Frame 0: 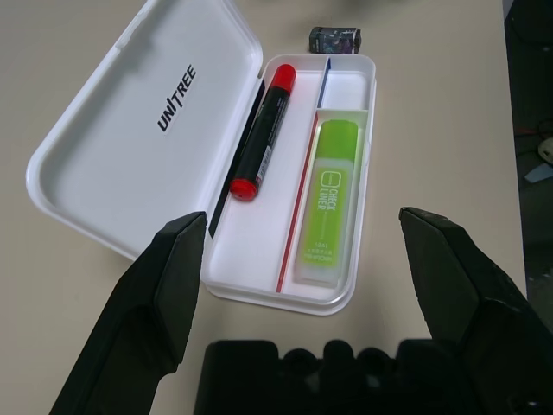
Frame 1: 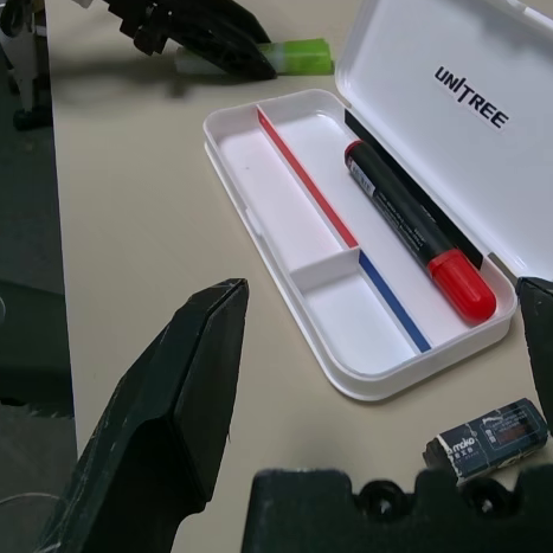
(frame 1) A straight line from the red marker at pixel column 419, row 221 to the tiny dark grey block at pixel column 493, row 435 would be 10 cm long.
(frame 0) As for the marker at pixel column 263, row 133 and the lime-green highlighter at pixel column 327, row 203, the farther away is the marker.
